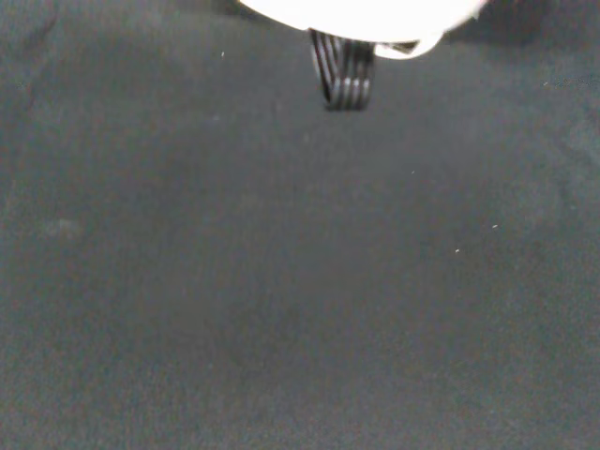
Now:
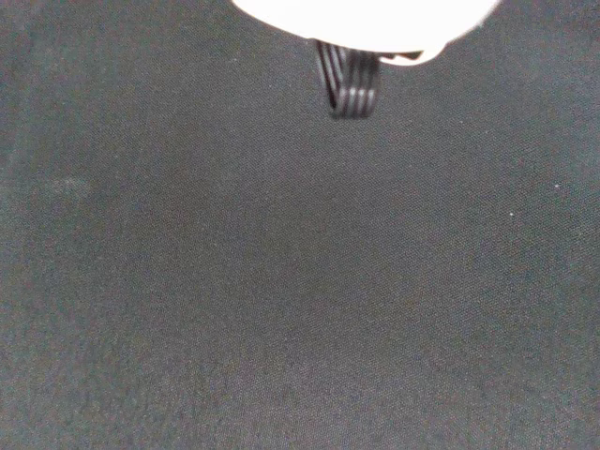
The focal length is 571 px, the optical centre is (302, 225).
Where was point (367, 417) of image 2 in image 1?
[335, 435]
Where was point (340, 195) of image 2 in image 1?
[310, 235]
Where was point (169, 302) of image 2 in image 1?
[153, 333]
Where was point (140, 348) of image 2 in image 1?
[125, 376]
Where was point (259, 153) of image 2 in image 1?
[237, 198]
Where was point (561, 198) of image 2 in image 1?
[498, 236]
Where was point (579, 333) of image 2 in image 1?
[520, 354]
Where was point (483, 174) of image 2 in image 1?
[432, 217]
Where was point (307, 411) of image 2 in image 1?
[282, 431]
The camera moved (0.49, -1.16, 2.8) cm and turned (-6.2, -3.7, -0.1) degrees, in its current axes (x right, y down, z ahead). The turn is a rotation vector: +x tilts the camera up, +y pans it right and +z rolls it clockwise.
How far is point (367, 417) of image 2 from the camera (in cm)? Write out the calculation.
In image 1: (335, 435)
Lens distortion: small
Without the rotation = (335, 435) rotated by (6.2, 3.7, 0.1) degrees = (370, 368)
Shift in y = 368 − 417 = -49 px
Pixels from centre = 368 − 225 = 143 px
Depth = (focal length × move down − pixels from centre × move ahead) ÷ shift = (571 × (-1.16) − 143 × 2.8) ÷ (-49) = (-662.36 − 400.4) ÷ (-49) = -1062.76 ÷ (-49) = 21.7 cm
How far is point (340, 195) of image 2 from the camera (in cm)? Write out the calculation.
In image 1: (310, 235)
Lens distortion: small
Without the rotation = (310, 235) rotated by (6.2, 3.7, 0.1) degrees = (347, 173)
Shift in y = 173 − 195 = -22 px
Pixels from centre = 173 − 225 = -52 px
Depth = (focal length × move down − pixels from centre × move ahead) ÷ shift = (571 × (-1.16) − (-52) × 2.8) ÷ (-22) = (-662.36 − (-145.6)) ÷ (-22) = -516.76 ÷ (-22) = 23.5 cm
